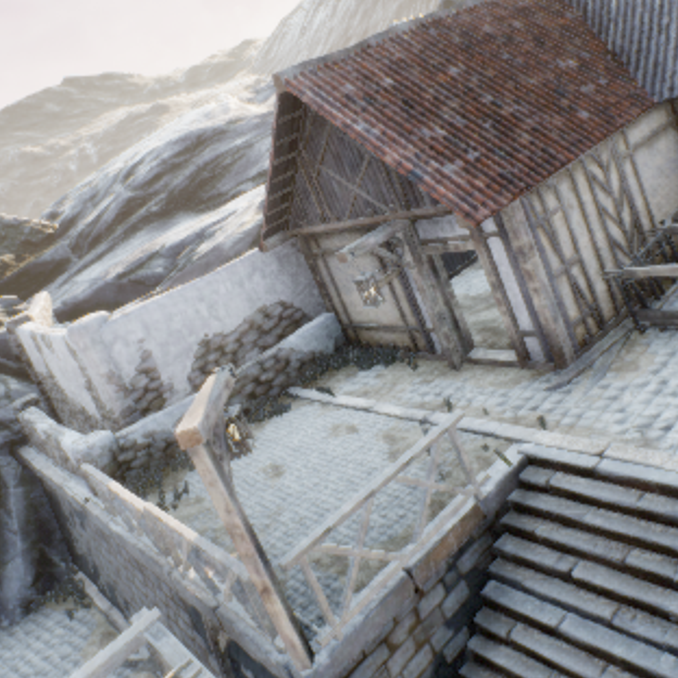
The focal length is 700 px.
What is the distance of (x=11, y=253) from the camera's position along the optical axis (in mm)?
27388

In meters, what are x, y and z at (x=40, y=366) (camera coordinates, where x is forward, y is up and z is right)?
(17.89, -0.60, -7.76)

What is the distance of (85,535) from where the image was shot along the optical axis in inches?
635

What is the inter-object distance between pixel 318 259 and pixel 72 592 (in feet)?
34.4

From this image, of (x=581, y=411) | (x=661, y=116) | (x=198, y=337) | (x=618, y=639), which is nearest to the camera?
(x=618, y=639)

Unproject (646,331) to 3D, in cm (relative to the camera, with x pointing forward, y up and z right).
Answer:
(1147, 21, 490)

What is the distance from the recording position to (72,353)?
47.1 feet

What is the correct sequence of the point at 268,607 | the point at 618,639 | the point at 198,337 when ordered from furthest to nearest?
the point at 198,337 → the point at 618,639 → the point at 268,607

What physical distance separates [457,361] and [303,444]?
3.14 meters

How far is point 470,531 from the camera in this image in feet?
30.1

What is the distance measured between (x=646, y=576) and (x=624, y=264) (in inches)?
229

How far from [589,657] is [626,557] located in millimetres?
1144

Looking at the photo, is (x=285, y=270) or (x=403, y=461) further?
(x=285, y=270)

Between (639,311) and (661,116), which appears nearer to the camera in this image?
(639,311)

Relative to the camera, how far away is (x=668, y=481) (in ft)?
27.1

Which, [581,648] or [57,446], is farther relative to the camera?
[57,446]

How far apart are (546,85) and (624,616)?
8573mm

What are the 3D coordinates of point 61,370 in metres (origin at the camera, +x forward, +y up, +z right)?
(16.12, -0.64, -6.48)

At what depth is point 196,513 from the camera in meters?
11.9

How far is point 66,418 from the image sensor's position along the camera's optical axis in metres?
18.5

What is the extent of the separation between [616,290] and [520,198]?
281 centimetres

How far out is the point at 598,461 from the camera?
355 inches

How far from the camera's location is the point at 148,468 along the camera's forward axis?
13949mm
